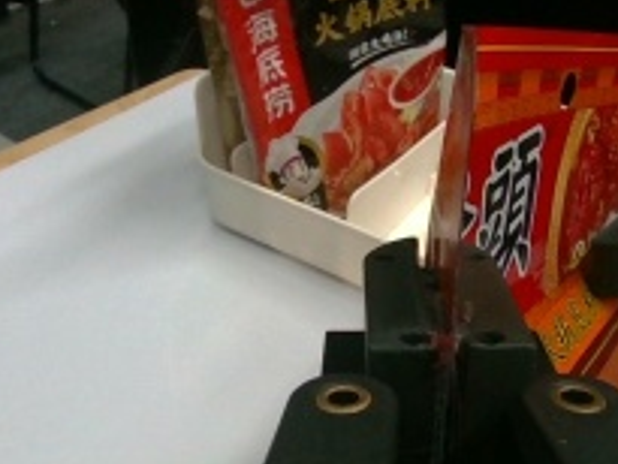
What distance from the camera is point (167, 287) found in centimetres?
38.7

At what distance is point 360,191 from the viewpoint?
374 millimetres

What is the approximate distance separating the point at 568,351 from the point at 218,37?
0.273 meters

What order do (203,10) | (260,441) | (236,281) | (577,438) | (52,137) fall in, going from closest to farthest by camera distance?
1. (577,438)
2. (260,441)
3. (203,10)
4. (236,281)
5. (52,137)

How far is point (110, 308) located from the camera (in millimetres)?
371

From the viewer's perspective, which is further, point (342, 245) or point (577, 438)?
point (342, 245)

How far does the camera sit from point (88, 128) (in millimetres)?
569

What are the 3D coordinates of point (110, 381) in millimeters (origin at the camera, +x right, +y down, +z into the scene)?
(-99, 75, 331)

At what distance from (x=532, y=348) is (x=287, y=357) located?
281mm

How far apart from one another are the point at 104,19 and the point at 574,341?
2.441 m

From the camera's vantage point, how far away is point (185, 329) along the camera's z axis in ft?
1.184

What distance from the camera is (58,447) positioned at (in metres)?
0.298

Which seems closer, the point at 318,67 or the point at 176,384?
the point at 176,384

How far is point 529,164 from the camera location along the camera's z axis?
0.140 metres

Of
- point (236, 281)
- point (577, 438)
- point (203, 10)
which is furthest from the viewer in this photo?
point (236, 281)

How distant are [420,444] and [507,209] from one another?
2.82 inches

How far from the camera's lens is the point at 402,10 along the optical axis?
0.382 meters

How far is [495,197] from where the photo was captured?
12.6cm

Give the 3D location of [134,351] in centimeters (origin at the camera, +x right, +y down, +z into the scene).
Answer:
(-9.1, 6.3, 34.7)

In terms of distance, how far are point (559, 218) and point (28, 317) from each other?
0.980ft

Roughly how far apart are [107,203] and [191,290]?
0.107 meters

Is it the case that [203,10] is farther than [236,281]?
No

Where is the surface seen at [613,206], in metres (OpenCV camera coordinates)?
(0.087, -0.007, 0.181)
